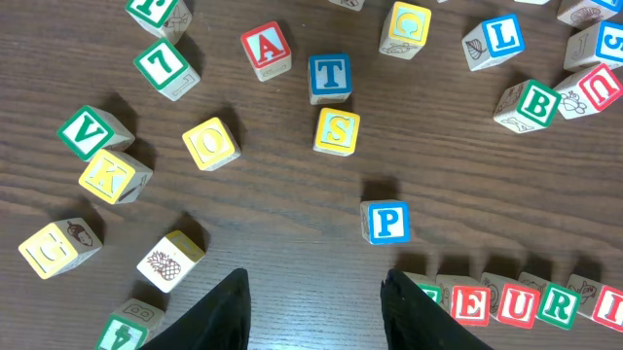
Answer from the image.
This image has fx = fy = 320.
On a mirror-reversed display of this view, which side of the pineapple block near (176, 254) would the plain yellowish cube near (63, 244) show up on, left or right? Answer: right
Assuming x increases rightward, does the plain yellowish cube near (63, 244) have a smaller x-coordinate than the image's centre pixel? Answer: yes
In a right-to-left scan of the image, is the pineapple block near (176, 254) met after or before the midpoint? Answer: after
